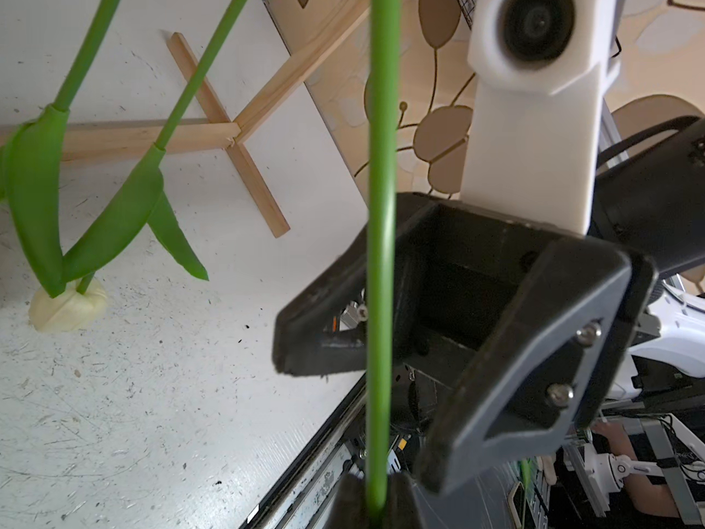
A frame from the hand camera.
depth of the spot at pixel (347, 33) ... 0.396 m.
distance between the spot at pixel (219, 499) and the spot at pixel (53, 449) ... 0.141 m.
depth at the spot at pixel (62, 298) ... 0.273 m.
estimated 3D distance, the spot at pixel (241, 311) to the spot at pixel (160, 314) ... 0.090 m.
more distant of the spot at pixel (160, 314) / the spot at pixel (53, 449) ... The spot at pixel (160, 314).
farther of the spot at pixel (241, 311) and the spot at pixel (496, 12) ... The spot at pixel (241, 311).
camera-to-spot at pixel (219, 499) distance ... 0.346 m.
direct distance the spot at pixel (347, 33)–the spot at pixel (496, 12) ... 0.322 m.
